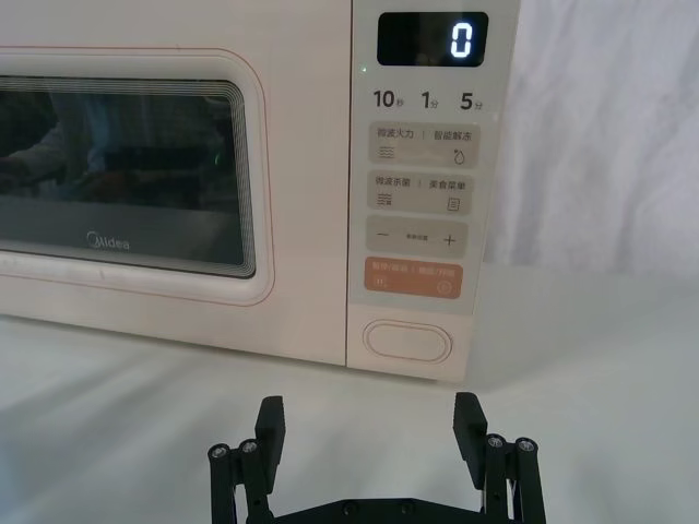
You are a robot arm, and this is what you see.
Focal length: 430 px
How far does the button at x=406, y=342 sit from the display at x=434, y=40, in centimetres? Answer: 17.3 cm.
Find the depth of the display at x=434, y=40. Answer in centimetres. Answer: 20.5 cm.
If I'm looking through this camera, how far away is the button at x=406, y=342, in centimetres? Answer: 27.7 cm.
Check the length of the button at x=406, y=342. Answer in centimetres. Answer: 5.7 cm.
